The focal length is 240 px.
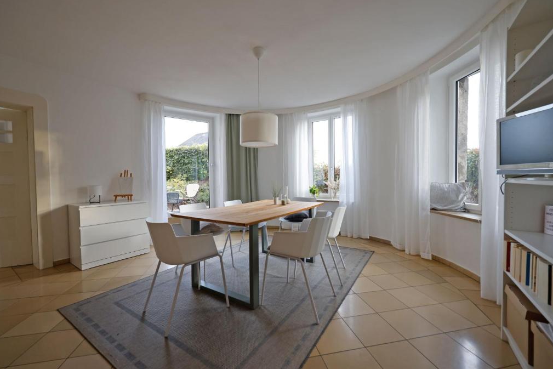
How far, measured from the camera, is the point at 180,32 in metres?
2.33

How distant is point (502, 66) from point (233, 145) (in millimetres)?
4297

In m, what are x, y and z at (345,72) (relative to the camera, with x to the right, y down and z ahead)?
(0.95, -1.56, 3.34)

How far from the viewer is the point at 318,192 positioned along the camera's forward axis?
394 centimetres

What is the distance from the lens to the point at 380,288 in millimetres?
2478

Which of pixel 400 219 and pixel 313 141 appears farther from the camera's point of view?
pixel 313 141

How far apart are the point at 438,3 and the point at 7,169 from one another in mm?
5099

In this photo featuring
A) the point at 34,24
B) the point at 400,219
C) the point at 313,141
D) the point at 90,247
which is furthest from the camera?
the point at 313,141

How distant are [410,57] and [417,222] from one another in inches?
85.2

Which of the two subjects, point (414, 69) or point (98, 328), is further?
point (414, 69)

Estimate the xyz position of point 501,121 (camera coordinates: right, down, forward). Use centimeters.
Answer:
(152, -42, 165)

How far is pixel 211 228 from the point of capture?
2.85 metres

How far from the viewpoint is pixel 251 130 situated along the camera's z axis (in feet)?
8.73

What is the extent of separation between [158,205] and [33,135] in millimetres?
1854

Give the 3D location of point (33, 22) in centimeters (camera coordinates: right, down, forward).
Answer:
(-221, -147, 218)

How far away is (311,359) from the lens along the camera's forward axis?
5.00 feet

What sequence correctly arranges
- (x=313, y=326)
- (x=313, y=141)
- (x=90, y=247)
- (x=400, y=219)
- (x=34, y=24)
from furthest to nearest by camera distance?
(x=313, y=141)
(x=400, y=219)
(x=90, y=247)
(x=34, y=24)
(x=313, y=326)

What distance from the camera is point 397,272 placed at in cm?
287

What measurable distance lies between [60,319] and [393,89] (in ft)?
15.9

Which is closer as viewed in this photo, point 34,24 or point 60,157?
point 34,24

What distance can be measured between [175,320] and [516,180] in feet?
8.55

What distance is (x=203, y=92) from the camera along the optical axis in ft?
13.2

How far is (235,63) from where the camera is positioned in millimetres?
3002
